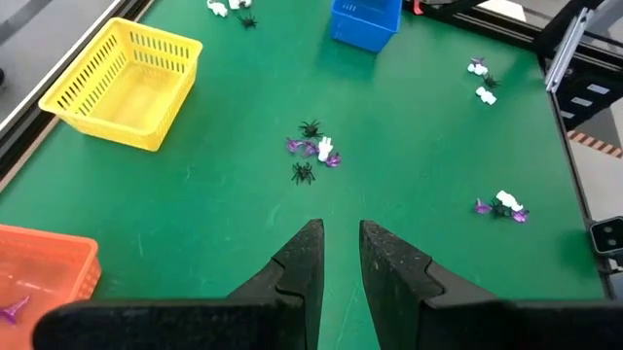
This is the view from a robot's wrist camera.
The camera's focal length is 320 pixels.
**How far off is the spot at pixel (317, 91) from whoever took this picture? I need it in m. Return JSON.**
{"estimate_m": 0.472}

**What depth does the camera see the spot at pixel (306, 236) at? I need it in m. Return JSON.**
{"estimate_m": 0.090}

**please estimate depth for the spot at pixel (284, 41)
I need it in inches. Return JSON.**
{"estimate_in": 20.1}

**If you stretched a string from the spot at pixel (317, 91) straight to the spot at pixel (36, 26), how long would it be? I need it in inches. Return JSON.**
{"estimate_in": 63.9}

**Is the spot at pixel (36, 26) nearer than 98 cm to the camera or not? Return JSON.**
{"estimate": false}

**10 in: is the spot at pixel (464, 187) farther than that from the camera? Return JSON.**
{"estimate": true}

